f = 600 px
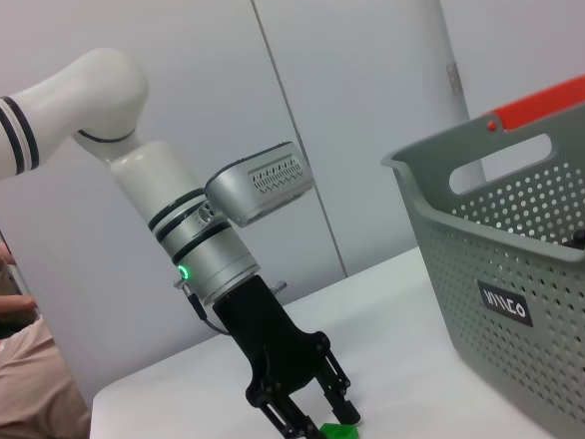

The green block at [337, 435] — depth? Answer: 496mm
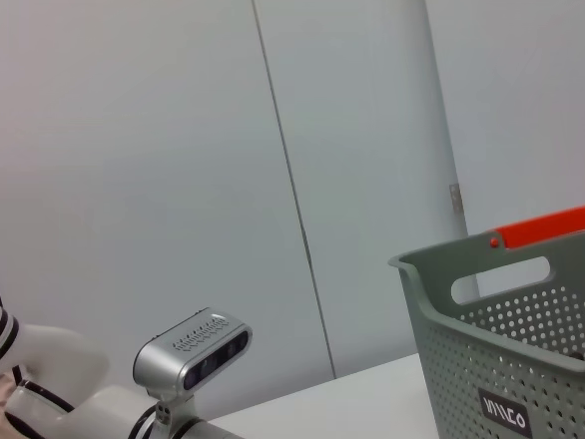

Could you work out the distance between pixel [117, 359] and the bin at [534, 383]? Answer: 588mm
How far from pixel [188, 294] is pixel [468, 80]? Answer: 486mm
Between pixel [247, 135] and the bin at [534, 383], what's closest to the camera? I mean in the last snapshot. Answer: the bin at [534, 383]
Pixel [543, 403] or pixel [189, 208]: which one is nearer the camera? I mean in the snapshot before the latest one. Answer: pixel [543, 403]
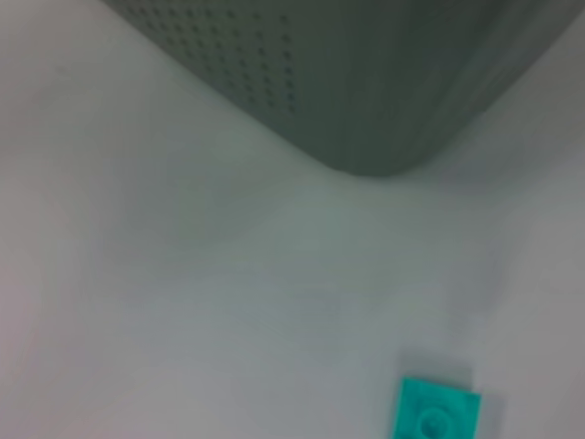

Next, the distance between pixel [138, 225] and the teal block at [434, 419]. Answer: 157mm
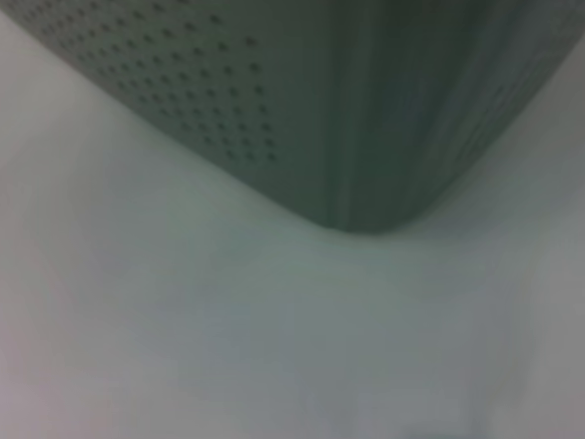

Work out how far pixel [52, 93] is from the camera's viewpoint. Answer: 291mm
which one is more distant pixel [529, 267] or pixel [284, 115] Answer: pixel [529, 267]
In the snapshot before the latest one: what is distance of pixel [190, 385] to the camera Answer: 265mm
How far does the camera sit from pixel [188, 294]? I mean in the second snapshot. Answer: 830mm
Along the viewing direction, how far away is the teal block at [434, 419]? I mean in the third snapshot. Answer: 254mm
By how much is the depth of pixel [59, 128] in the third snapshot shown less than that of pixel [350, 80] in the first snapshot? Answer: 563mm
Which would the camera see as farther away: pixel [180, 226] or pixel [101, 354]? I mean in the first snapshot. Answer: pixel [101, 354]
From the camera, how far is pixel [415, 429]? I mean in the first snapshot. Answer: 483mm
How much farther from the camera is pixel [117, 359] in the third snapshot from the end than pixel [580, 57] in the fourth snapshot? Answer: 521mm
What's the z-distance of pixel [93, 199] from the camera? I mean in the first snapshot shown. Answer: 791mm
